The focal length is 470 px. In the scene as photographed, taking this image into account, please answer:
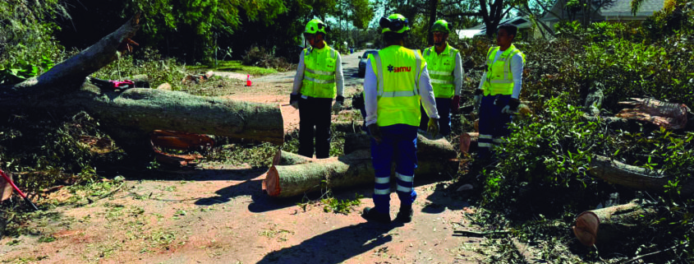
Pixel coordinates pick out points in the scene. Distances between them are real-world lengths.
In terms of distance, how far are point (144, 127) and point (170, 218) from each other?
196 centimetres

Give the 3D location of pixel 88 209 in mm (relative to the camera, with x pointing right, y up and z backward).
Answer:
(-2525, -753, -4547)

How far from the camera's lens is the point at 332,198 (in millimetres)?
5031

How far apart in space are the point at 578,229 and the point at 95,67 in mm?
5679

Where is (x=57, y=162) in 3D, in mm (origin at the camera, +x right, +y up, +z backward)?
(-3323, -348, -5340)

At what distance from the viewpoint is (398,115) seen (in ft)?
13.8

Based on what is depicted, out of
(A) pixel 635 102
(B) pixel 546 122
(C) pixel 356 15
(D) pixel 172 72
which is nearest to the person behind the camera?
(B) pixel 546 122

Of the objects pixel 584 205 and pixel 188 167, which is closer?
pixel 584 205

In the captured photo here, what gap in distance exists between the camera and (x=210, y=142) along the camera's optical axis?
6.77 meters

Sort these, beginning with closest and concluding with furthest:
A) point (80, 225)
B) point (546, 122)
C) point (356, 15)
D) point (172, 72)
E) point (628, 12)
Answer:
point (80, 225), point (546, 122), point (172, 72), point (628, 12), point (356, 15)

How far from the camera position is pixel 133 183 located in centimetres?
542

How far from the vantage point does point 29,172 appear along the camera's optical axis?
16.1ft

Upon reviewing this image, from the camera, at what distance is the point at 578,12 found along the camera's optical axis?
24531mm

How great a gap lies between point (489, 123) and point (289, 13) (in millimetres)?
29480

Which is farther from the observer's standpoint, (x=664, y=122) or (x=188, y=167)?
(x=188, y=167)

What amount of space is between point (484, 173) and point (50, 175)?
4.63 meters

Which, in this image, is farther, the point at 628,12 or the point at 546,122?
the point at 628,12

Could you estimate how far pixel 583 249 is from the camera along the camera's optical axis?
148 inches

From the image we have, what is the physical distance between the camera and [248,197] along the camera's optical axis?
5.17 meters

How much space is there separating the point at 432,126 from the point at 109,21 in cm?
1812

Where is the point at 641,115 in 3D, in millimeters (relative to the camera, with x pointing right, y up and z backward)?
(3520, 196, -5562)

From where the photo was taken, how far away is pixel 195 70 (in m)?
21.9

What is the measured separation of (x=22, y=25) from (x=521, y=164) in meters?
9.80
